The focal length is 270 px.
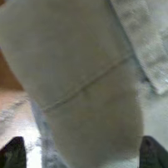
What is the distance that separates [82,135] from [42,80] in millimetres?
23

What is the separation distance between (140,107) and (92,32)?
0.107 feet

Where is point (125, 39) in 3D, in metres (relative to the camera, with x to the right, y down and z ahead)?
(0.014, -0.015, 0.089)

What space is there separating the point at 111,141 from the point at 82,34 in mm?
39

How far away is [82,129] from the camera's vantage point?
9.4cm

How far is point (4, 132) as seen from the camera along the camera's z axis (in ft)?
0.415

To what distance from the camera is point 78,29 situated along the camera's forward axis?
0.282 feet

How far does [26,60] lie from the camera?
0.293 feet

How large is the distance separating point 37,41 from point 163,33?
4.2 centimetres

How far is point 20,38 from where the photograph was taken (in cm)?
8.7

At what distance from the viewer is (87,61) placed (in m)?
0.090

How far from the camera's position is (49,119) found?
9.3 cm

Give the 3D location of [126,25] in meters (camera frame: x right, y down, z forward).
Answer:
(0.014, -0.019, 0.087)

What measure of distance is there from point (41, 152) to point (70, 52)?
5.8 centimetres

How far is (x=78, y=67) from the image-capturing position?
0.090 meters

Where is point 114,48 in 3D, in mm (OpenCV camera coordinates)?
(10, -12, 89)

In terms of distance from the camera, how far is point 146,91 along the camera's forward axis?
9.6cm

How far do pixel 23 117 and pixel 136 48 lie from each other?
64 millimetres
